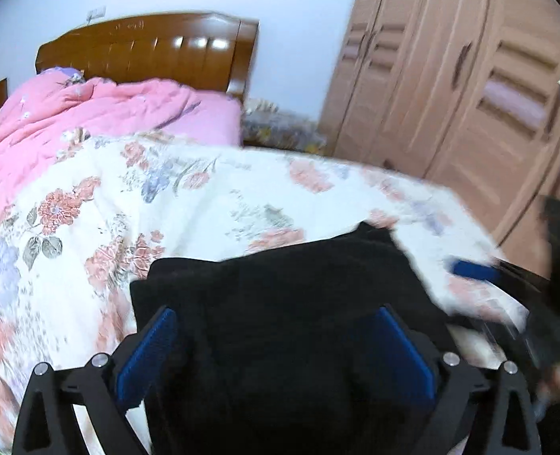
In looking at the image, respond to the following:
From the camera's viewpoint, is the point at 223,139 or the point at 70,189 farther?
the point at 223,139

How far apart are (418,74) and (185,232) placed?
108.2cm

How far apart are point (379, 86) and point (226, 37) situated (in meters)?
1.009

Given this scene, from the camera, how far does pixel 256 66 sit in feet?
4.878

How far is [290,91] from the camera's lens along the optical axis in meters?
1.656

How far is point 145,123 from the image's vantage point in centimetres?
74.3

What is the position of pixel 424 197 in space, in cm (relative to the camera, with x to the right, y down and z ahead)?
(37.8, -8.3, 56.4)

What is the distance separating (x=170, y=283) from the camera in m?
0.171

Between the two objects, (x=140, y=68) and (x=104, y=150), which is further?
(x=140, y=68)

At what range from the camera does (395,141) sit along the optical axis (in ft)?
3.176

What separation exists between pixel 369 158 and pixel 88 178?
46.46 inches

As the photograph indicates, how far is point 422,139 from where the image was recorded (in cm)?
80.1

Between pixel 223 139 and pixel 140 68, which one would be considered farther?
pixel 140 68

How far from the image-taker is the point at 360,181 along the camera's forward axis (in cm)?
51.9

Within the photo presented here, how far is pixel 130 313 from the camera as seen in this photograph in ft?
0.655

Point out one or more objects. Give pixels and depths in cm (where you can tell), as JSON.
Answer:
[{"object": "wooden headboard", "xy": [149, 50], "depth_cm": 113.9}, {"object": "floral bedspread", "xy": [197, 201], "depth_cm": 34.7}, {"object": "pink quilt", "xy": [77, 117]}, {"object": "wooden wardrobe", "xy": [476, 90]}]

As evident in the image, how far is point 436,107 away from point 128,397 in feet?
3.455

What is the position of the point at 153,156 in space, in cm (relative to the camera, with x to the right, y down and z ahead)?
(-24.8, -14.2, 42.4)
